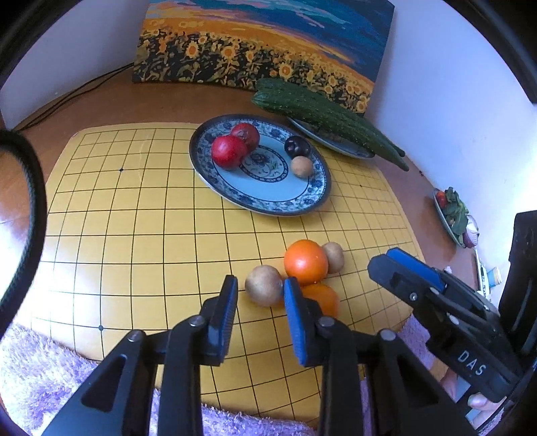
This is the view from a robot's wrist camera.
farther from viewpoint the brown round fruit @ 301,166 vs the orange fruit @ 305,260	brown round fruit
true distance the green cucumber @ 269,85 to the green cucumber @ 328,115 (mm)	97
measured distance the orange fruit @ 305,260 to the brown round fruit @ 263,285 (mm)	33
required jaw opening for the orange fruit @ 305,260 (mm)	30
